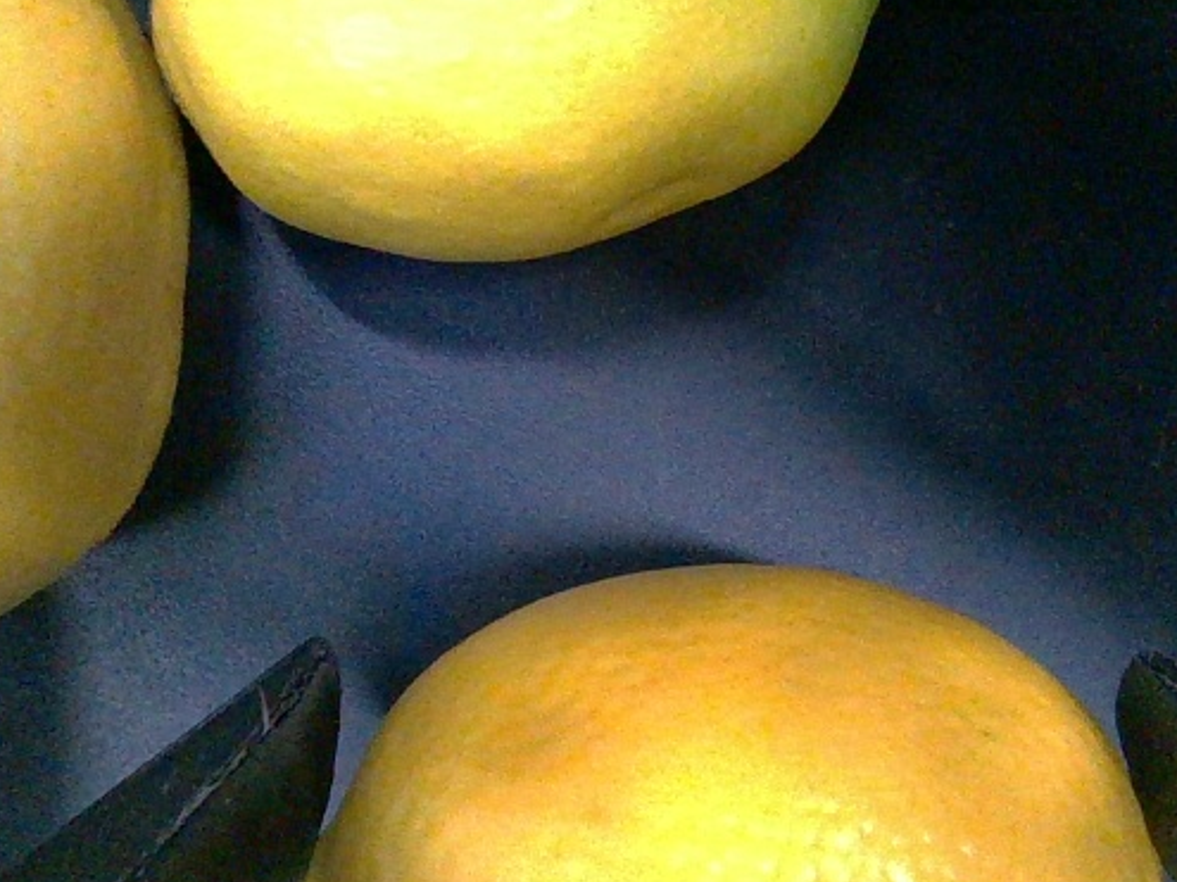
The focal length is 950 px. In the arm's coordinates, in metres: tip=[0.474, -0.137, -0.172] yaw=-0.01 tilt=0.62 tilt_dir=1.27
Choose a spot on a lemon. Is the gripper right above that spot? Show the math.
Lemon: pixel (745, 790)
Going straight down, the gripper lands at: (724, 680)
Offset right in the picture ~ -0.006 m (as if seen from straight overhead; perspective puts the point's pixel right of the landing spot)
Offset up in the picture ~ -0.004 m
Picture right, in the arm's axes = (cos(yaw), sin(yaw)) = (cos(-0.01), sin(-0.01)) = (1.000, -0.010)
Picture up, in the arm's axes = (-sin(yaw), cos(yaw)) = (0.010, 1.000)
Move = offset right * picture right + offset up * picture up = -0.006 * (1.000, -0.010) + (-0.004) * (0.010, 1.000) = (-0.006, -0.004) m
Target = tip + move = (0.474, -0.137) + (-0.006, -0.004) = (0.468, -0.141) m
Distance to move = sqrt((-0.006)**2 + (-0.004)**2) = 0.007 m
Lined up (within 0.02 m)? 0.007 < 0.02, so yes
